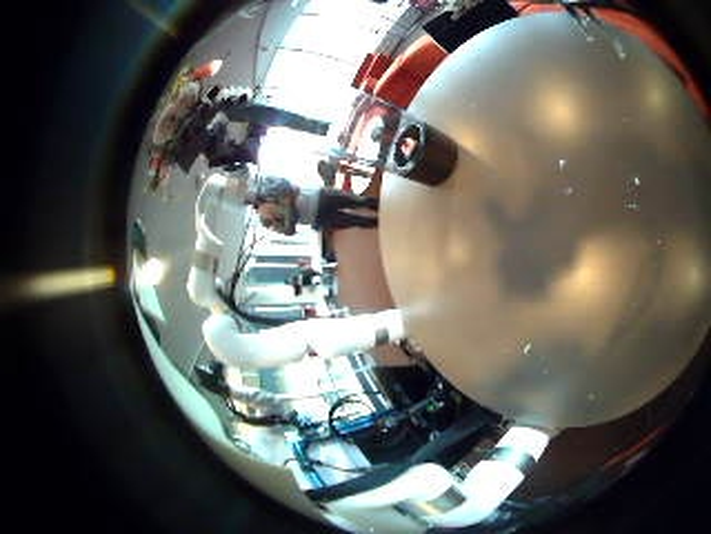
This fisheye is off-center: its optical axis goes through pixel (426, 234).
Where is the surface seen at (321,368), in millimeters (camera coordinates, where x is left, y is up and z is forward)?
(2148, -2694, 2406)

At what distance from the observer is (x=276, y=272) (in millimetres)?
3718

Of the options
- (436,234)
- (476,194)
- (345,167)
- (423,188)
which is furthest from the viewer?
(345,167)

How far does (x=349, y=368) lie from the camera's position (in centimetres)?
267.4

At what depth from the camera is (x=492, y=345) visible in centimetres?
23.5

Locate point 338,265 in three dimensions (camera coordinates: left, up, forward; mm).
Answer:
(2256, -786, 3918)

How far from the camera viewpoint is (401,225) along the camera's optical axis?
1.502 ft

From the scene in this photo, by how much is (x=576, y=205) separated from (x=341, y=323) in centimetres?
53.8

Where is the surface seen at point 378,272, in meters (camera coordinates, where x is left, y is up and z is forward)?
(0.643, -0.498, 2.140)

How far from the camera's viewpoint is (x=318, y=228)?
130.7 centimetres

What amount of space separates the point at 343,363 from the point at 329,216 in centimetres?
326.6

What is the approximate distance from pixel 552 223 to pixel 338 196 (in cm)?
149.0

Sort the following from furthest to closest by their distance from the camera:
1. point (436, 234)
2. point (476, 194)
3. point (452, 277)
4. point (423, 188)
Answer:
point (423, 188) > point (436, 234) > point (452, 277) > point (476, 194)

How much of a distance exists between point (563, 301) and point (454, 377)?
0.902 feet

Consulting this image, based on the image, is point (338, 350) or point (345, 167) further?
point (345, 167)

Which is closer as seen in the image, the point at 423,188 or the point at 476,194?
the point at 476,194

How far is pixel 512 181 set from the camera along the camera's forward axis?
0.758 ft

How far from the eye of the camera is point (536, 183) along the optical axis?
20.3 centimetres

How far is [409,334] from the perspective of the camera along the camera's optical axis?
16.11 inches

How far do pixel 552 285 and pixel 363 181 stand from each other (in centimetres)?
177.2

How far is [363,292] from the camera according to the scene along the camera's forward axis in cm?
256.6

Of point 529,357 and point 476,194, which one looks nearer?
point 529,357

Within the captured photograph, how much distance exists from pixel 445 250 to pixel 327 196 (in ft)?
4.26
